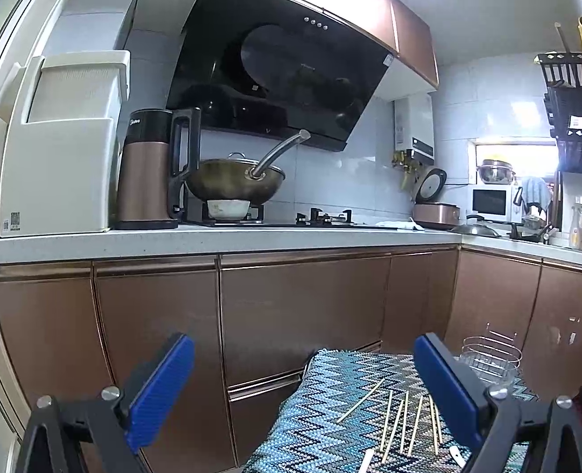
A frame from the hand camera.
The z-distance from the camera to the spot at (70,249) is fourteen inches.
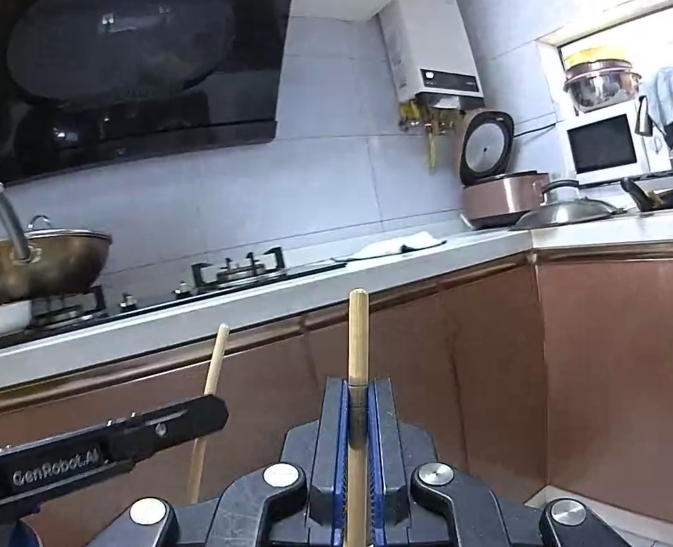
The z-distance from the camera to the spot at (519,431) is thirty-six inches.
